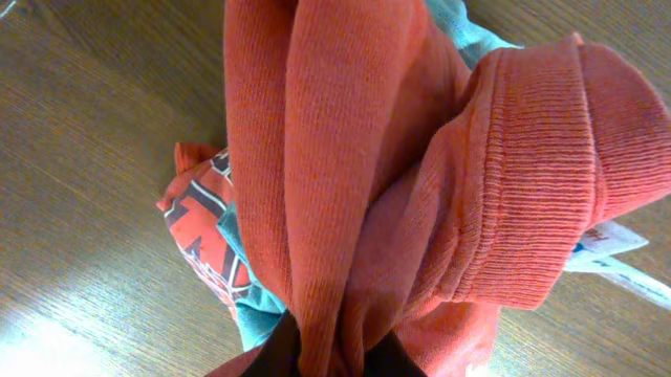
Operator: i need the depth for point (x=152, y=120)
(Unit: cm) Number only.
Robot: 26.3
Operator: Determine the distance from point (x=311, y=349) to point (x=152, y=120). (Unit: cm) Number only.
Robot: 25.4
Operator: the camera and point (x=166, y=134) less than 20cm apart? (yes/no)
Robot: No.
